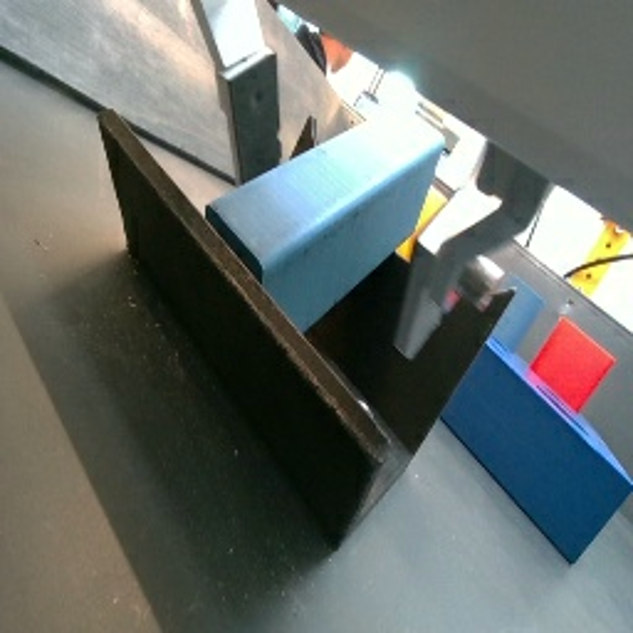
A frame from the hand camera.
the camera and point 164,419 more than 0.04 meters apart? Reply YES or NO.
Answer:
YES
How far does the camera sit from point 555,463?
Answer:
23.1 centimeters
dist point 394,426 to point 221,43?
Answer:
13.6 centimeters
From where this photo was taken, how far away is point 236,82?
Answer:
13.6 centimeters
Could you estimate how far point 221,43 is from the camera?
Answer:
13.4 centimeters
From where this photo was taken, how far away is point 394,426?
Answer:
17.5 centimeters
